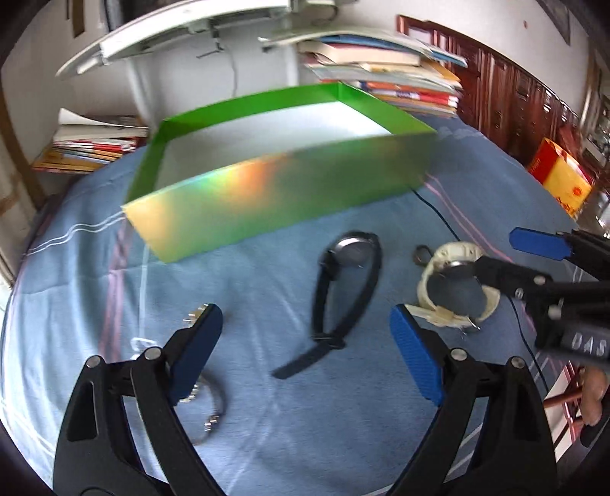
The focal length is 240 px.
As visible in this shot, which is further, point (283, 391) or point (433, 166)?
point (433, 166)

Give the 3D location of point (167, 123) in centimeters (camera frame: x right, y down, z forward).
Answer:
(-18.9, -16.3, 25.3)

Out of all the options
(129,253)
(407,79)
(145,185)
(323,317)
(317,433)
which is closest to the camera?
(317,433)

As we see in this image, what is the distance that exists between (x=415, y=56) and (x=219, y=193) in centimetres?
40.5

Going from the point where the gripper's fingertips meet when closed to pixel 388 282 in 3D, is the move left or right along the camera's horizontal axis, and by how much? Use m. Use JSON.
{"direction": "right", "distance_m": 0.064}

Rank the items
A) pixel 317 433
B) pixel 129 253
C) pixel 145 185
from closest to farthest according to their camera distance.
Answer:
pixel 317 433
pixel 145 185
pixel 129 253

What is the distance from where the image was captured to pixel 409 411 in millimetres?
105

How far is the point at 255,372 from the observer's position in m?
0.130

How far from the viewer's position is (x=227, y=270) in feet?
0.593

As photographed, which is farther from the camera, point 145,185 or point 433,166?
point 433,166

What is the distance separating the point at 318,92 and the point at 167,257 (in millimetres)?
302

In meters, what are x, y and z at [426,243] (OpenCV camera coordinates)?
(0.108, 0.001, 0.188)

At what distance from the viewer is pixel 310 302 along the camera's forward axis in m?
0.161

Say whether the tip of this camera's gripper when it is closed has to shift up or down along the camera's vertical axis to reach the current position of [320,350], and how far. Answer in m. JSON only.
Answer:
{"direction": "down", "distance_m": 0.034}

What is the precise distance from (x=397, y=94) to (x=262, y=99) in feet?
0.853

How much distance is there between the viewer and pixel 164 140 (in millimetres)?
249

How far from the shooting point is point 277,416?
0.111m

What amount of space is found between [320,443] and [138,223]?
0.191 m

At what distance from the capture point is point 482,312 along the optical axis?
13.8cm

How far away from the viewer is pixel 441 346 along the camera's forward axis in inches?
2.83

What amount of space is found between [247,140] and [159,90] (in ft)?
1.135

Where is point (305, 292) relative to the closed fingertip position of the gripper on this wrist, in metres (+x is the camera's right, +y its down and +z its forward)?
(0.001, 0.001, 0.036)

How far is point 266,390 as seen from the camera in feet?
0.402

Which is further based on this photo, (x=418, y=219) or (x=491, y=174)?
(x=491, y=174)

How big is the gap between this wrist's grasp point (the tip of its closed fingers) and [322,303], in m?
0.024

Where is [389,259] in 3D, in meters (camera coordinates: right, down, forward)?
(0.069, 0.014, 0.181)

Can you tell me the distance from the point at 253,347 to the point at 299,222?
114mm
